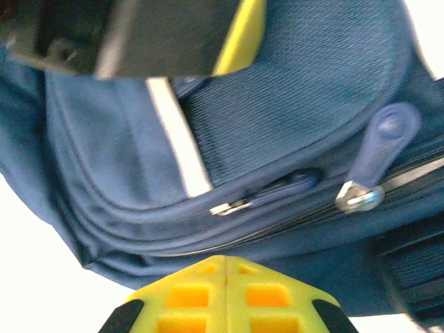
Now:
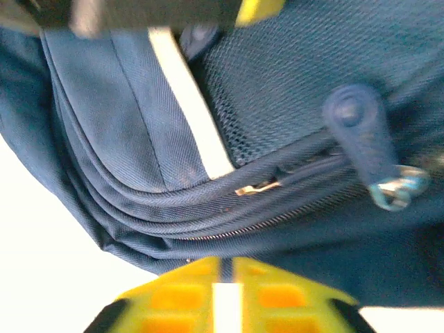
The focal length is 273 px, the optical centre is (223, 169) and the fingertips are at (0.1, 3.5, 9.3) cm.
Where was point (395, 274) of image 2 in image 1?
[345, 285]
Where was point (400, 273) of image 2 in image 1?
[349, 285]
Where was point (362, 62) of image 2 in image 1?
[315, 106]
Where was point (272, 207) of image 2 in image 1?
[244, 226]
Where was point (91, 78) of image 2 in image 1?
[91, 108]
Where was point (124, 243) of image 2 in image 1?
[105, 261]
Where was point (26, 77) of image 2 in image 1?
[23, 104]
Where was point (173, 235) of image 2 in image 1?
[154, 252]
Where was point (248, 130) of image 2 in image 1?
[224, 157]
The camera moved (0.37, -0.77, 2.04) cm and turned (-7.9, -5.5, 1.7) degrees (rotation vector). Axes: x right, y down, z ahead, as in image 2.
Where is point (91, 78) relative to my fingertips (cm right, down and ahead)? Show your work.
Same point in image 1: (91, 108)
Lens distortion: small
Corrected for the turn = (91, 108) rotated by (7.9, 5.5, -1.7) degrees = (115, 74)
Disparity in x = 115 - 91 = 24 px
Pixels from centre = 115 - 223 = -108 px
Depth = (focal length * move right - pixels from centre * move ahead) / disparity = (273 * 0.37 - (-108) * 2.04) / 24 = (101.01 - (-220.32)) / 24 = 321.33 / 24 = 13.4 cm
Right of the camera = (x - centre x) * depth / focal length = (91 - 223) * 13.4 / 273 = -6.5 cm
Down from the camera = (y - centre y) * depth / focal length = (78 - 169) * 13.4 / 273 = -4.5 cm
Offset = (right, down, depth) - fingertips = (-6.5, -4.5, 13.4) - (0.1, 3.5, 9.3) = (-6.6, -8.0, 4.1) cm
If I closed now, would that point be between the fingertips? no
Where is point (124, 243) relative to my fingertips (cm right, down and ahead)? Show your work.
Same point in image 1: (105, 261)
Lens distortion: small
Corrected for the turn = (105, 261) rotated by (7.9, 5.5, -1.7) degrees = (141, 221)
Disparity in y = 221 - 243 = -22 px
Pixels from centre = 221 - 169 = 52 px
Depth = (focal length * move down - pixels from centre * move ahead) / disparity = (273 * (-0.77) - 52 * 2.04) / (-22) = (-210.21 - 106.08) / (-22) = -316.29 / (-22) = 14.4 cm
Right of the camera = (x - centre x) * depth / focal length = (124 - 223) * 14.4 / 273 = -5.2 cm
Down from the camera = (y - centre y) * depth / focal length = (243 - 169) * 14.4 / 273 = 3.9 cm
Offset = (right, down, depth) - fingertips = (-5.2, 3.9, 14.4) - (0.1, 3.5, 9.3) = (-5.3, 0.4, 5.1) cm
If I closed now, would that point be between the fingertips? no
